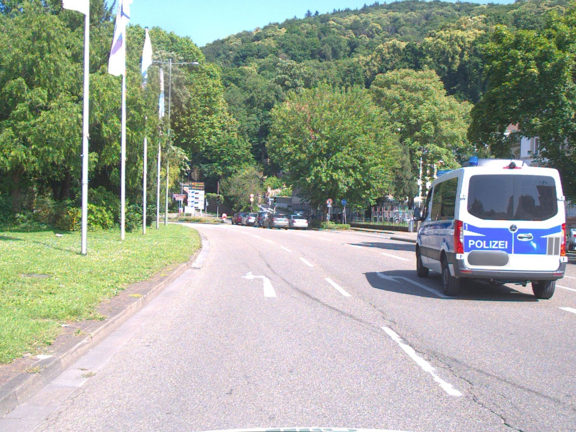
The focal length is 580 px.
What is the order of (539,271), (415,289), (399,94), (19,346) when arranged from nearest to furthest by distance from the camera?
(19,346) → (539,271) → (415,289) → (399,94)

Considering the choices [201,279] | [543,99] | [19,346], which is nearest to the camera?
[19,346]

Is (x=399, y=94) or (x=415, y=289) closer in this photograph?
(x=415, y=289)

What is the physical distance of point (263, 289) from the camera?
38.0ft

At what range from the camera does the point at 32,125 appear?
913 inches

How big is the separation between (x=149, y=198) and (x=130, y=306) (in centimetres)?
2548

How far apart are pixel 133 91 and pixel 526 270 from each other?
20.6 metres

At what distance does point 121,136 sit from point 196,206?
50.4 meters

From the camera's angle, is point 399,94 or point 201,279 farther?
point 399,94

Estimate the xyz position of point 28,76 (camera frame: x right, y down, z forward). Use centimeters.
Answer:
(-1138, -580, 2528)

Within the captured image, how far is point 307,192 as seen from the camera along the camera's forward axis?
63.1 m

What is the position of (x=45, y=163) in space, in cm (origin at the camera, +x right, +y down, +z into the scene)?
(-1022, -211, 2437)

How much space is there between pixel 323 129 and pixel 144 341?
5234 cm

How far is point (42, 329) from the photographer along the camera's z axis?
6457mm

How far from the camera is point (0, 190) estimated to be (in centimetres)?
3137

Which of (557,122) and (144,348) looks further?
(557,122)

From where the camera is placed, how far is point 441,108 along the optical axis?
72.8m

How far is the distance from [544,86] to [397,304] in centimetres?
1500

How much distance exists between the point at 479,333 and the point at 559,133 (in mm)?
18200

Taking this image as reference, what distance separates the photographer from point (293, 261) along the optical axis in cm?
1818

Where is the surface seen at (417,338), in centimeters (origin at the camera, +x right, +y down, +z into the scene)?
(157, 143, 712)

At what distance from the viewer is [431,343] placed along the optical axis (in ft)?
22.6

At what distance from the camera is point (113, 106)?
26.2m
